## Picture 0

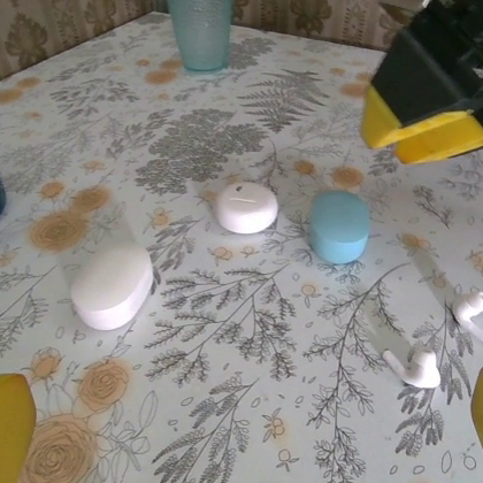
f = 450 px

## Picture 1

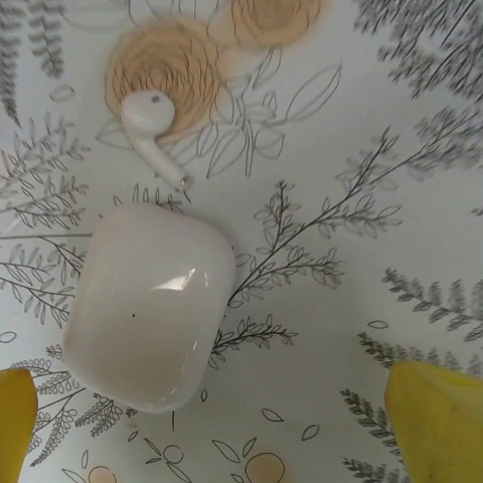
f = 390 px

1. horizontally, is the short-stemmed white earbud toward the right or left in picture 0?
right
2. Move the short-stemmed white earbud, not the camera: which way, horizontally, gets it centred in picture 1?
right
